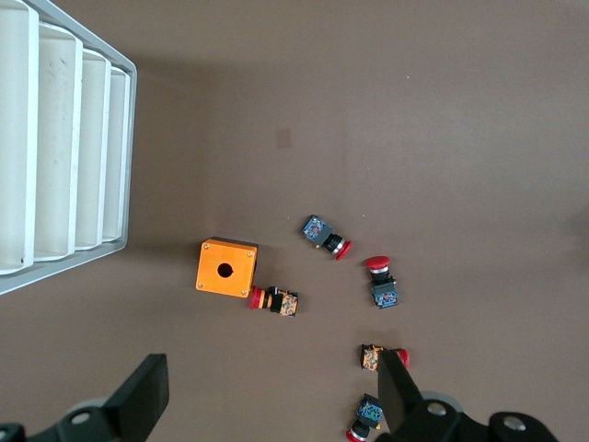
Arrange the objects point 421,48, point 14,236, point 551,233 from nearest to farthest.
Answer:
point 14,236
point 421,48
point 551,233

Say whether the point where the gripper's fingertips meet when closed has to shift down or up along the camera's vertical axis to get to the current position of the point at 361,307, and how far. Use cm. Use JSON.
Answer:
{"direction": "down", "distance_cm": 7.3}

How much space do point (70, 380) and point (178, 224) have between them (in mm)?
328

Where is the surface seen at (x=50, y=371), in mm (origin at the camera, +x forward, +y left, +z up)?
(595, 416, -246)

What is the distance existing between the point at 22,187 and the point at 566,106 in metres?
0.74

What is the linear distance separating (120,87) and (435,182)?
498mm

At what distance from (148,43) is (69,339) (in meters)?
0.49

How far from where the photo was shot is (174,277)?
1.900 feet

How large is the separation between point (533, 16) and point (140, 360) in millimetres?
828

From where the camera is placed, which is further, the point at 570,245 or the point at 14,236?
the point at 570,245

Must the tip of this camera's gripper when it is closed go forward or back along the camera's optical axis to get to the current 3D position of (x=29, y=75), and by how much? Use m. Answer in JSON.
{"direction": "forward", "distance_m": 0.177}

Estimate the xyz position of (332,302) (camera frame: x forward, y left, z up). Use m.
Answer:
(0.587, -0.058, -0.127)

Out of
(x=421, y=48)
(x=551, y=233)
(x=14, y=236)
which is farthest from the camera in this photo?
(x=551, y=233)

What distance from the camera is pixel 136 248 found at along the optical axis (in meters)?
0.57

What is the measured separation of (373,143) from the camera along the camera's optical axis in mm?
558

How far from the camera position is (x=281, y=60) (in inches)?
21.37

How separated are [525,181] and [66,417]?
647 mm

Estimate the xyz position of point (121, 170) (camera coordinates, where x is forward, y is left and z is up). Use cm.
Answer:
(53.6, 26.6, 8.2)

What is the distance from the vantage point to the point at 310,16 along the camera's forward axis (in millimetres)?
536

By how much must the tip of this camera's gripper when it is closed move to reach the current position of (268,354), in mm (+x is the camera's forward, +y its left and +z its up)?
(432, 38, -155)

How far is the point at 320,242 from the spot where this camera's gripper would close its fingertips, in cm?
38.8

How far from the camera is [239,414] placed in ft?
1.99

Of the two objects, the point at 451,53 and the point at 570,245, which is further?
the point at 570,245

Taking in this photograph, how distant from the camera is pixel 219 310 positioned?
58.6 centimetres

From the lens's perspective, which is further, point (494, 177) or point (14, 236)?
point (494, 177)

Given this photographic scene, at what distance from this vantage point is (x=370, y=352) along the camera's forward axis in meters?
0.57

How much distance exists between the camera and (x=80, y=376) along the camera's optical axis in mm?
596
